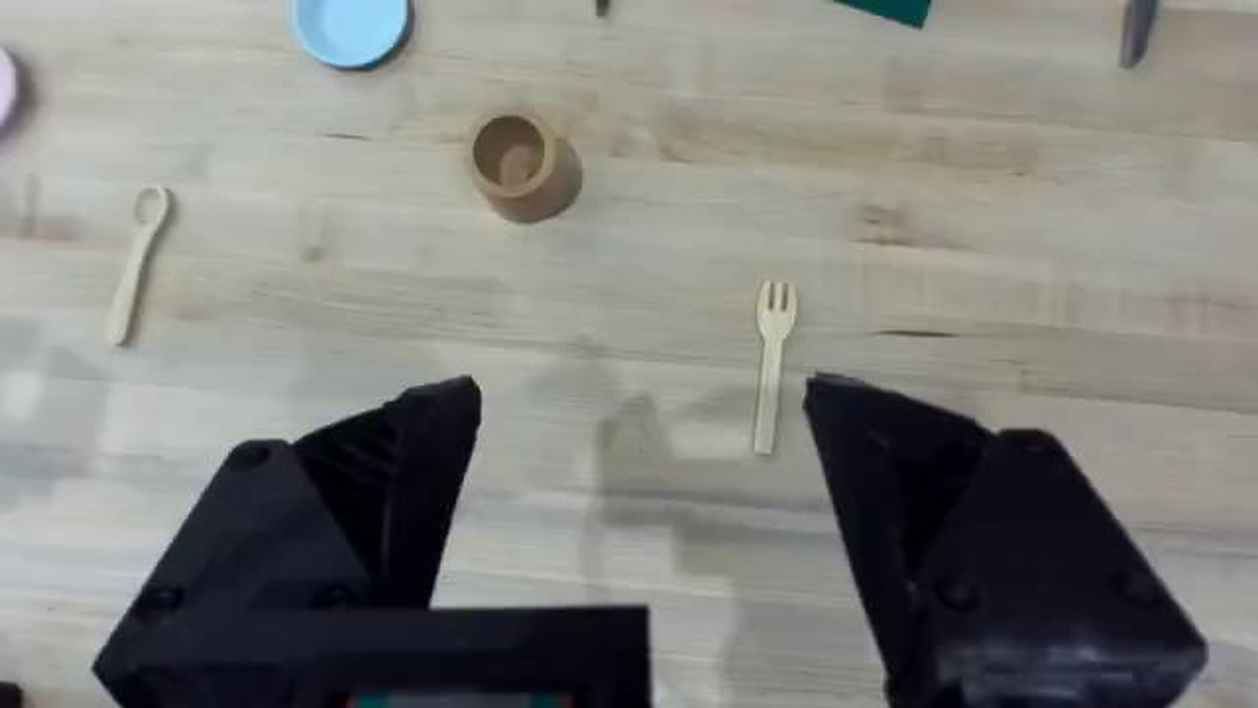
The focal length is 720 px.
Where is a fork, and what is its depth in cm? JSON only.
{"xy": [779, 297], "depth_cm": 47.5}
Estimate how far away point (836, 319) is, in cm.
47.5
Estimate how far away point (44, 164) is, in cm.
49.6
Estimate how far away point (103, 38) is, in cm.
50.4
